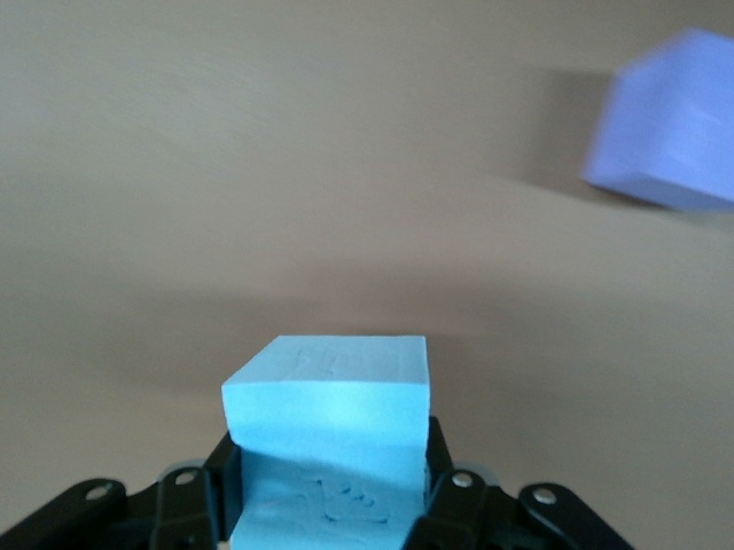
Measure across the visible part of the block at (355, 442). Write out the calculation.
Actual size ~ 5.8 cm
Opposite edges: (235, 442), (426, 442)
Apparent size = 426 - 235 = 191 px
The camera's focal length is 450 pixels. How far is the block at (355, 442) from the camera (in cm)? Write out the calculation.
Distance = focal length * actual size / apparent size = 450 * 5.8 / 191 = 13.7 cm
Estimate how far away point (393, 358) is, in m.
0.150
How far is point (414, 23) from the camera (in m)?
0.238
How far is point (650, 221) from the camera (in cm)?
25.2
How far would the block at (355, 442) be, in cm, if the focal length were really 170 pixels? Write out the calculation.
Distance = focal length * actual size / apparent size = 170 * 5.8 / 191 = 5.2 cm
